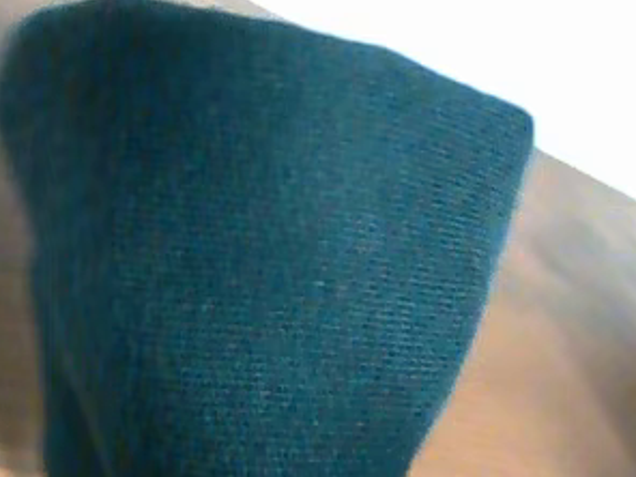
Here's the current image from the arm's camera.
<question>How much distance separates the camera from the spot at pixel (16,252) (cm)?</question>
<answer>~29.3 cm</answer>
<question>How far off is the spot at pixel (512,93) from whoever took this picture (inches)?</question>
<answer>~21.4 in</answer>
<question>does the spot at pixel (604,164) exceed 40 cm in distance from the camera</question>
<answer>yes</answer>
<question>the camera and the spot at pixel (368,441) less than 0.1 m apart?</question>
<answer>yes</answer>
